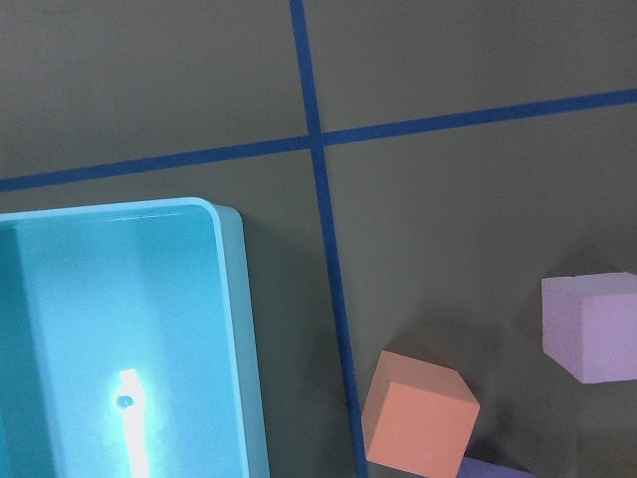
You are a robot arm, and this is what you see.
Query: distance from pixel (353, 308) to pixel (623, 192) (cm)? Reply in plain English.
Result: The distance of pixel (353, 308) from pixel (623, 192) is about 22.2 cm.
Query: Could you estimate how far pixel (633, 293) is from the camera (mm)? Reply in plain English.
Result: Pixel (633, 293) sits 297 mm from the camera.
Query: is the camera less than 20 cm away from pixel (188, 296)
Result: No.
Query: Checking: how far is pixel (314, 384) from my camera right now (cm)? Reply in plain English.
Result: Pixel (314, 384) appears at a camera distance of 37.5 cm.
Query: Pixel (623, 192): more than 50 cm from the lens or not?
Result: No.
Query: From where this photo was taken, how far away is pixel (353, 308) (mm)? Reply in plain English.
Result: Pixel (353, 308) is at a depth of 367 mm.
